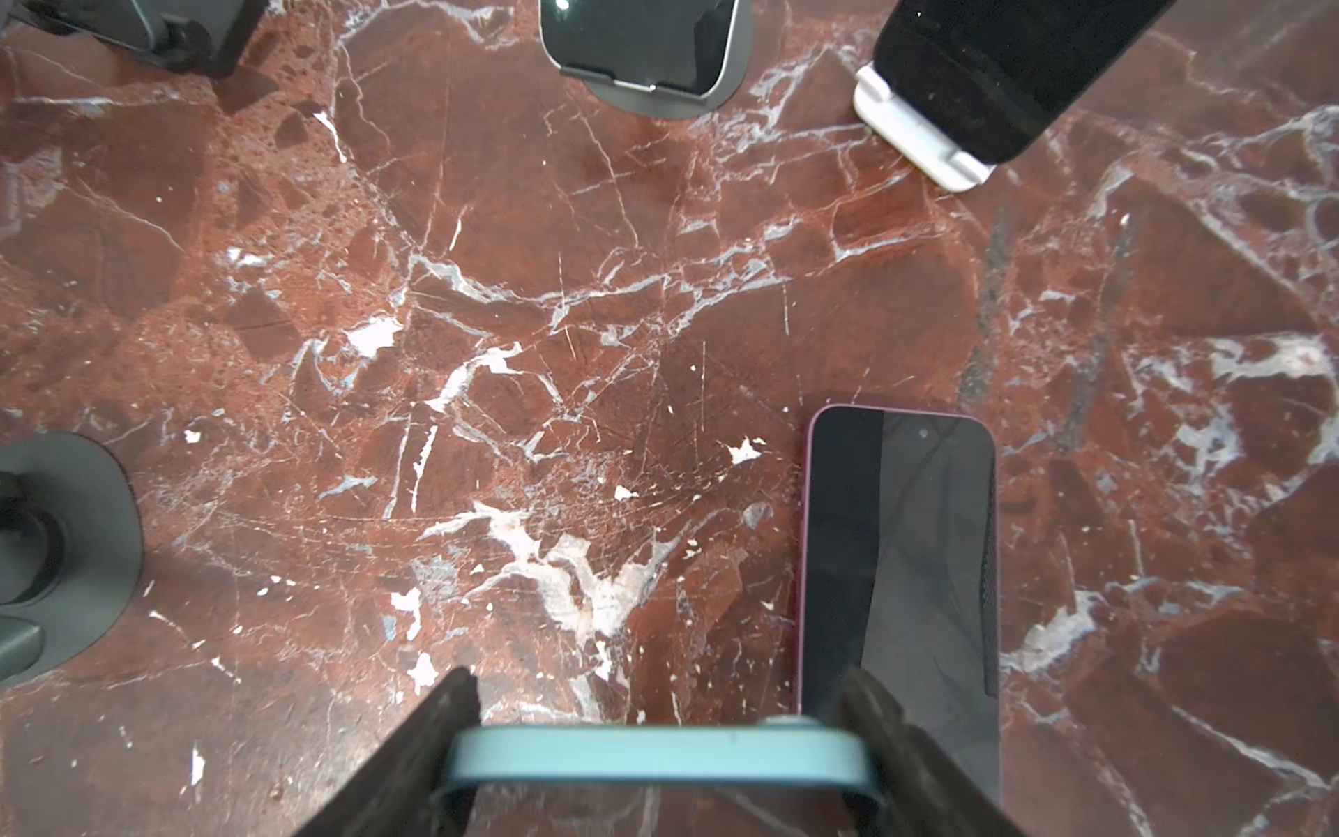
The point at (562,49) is 0.033m above the work surface.
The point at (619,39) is 0.039m above the work surface.
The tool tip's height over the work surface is 0.085m.
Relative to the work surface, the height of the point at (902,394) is 0.000m.
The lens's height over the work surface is 0.186m.
